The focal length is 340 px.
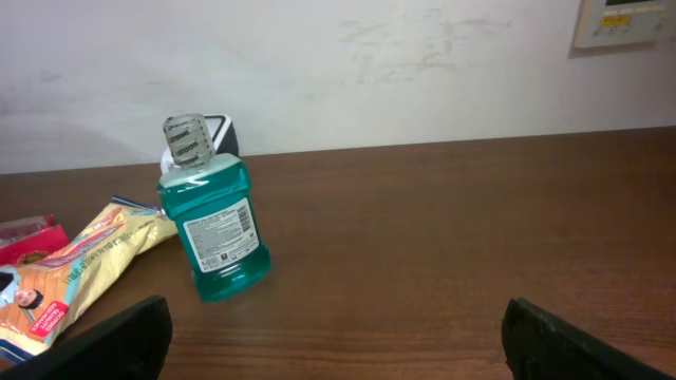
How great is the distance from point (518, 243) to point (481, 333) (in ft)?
0.429

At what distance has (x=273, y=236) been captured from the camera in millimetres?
417

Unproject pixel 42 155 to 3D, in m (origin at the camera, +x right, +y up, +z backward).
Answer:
(-0.583, 0.067, -0.677)

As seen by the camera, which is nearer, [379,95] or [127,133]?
[379,95]

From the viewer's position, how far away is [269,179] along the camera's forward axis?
0.554 m

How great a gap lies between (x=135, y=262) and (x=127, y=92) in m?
0.353

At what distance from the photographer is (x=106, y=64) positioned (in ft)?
1.904

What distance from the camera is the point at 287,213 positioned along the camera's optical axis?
1.507ft

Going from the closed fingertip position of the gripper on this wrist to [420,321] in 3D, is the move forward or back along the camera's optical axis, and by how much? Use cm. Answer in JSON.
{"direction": "forward", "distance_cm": 19.5}

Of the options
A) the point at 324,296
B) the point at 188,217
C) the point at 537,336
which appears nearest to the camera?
the point at 537,336

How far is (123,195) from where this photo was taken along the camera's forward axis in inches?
22.00

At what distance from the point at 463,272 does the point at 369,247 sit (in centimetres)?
10.1

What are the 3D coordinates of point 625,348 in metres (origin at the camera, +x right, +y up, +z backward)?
(0.215, -0.118, -0.251)

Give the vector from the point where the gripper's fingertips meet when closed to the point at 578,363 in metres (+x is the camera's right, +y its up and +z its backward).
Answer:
(0.048, 0.001, 0.029)

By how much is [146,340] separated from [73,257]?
1.127 ft

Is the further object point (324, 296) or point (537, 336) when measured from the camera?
point (324, 296)

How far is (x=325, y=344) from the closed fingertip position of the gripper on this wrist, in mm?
208

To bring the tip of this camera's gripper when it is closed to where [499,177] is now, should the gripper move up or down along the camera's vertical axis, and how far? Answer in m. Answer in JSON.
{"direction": "up", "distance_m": 0.051}

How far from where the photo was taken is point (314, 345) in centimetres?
28.0

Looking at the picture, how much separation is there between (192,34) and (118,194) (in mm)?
290

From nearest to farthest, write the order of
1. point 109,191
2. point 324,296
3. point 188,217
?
1. point 188,217
2. point 324,296
3. point 109,191

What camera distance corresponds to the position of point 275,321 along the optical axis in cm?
30.6

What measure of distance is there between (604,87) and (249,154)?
0.618 m

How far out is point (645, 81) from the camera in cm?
54.6

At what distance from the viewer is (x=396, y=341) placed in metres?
0.276

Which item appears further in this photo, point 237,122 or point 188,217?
point 237,122

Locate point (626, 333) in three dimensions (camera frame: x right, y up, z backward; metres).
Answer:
(0.225, -0.111, -0.262)
